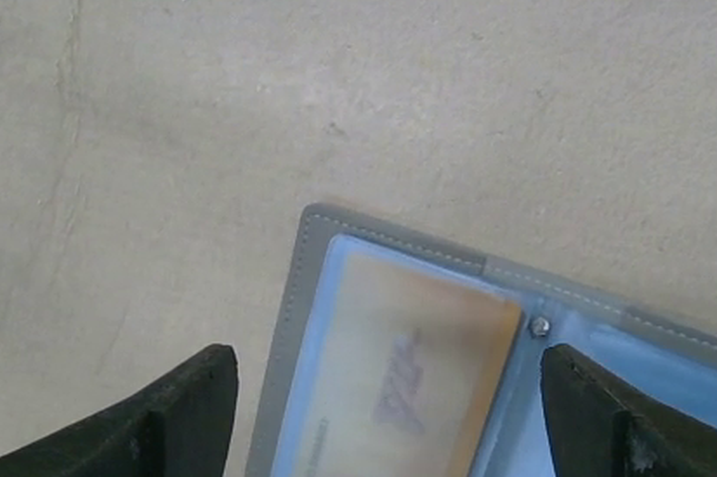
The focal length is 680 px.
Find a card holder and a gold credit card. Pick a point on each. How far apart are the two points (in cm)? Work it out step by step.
Card holder: pixel (400, 422), depth: about 21.1 cm
Gold credit card: pixel (419, 340), depth: about 20.6 cm
Offset in the image plane: about 2.6 cm
Depth offset = 21.1 - 20.6 = 0.5 cm
Straight-line distance = sqrt(offset in the image plane^2 + depth offset^2) = sqrt(2.6^2 + 0.5^2) = 2.6 cm
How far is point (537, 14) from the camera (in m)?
0.188
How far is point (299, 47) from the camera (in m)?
0.209
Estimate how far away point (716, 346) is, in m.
0.191
